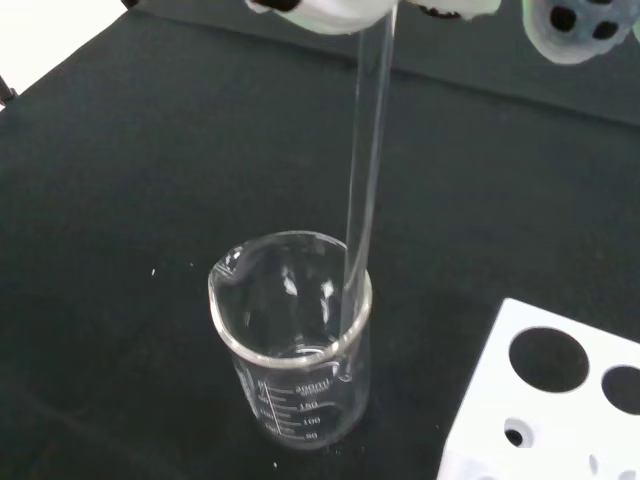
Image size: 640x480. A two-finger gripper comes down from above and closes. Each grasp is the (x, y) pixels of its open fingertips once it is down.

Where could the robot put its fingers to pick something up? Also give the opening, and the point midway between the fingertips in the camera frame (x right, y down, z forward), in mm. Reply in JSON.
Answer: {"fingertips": [[199, 349], [394, 307]], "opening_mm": 90, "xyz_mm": [-11, 40, 277]}

